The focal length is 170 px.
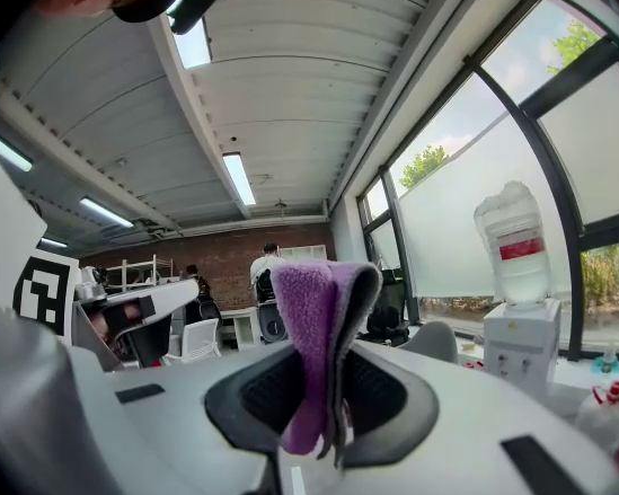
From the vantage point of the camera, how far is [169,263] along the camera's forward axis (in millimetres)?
3449

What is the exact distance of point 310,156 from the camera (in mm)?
2306

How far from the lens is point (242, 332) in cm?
276.1

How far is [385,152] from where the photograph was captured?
1.886 m

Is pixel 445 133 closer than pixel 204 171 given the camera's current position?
Yes

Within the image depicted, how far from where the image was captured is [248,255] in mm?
3717

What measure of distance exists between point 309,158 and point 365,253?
1.801 m

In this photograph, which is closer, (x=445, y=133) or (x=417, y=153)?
(x=445, y=133)

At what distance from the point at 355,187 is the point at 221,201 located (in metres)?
2.523

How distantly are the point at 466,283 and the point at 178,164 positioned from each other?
358.0cm

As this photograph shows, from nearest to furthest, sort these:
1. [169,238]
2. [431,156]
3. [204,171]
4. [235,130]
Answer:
[431,156] → [235,130] → [204,171] → [169,238]

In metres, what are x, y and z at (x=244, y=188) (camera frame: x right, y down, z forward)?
(-0.929, -0.833, 2.300)

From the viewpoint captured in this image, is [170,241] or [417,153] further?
[170,241]

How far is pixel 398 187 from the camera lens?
1998 mm

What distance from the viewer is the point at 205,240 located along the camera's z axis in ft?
12.046

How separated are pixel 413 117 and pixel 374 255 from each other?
2.101 metres

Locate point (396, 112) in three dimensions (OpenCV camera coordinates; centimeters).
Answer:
(81.0, -133.7, 129.4)

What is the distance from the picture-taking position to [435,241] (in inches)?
57.41

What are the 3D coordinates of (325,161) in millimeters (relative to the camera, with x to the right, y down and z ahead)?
(226, -1314, 2456)

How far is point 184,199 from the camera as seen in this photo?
2.752 m

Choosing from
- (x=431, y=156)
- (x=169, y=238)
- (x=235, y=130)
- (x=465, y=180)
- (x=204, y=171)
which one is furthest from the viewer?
(x=169, y=238)

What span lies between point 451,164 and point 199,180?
326.3 cm

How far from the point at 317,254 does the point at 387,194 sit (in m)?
2.008
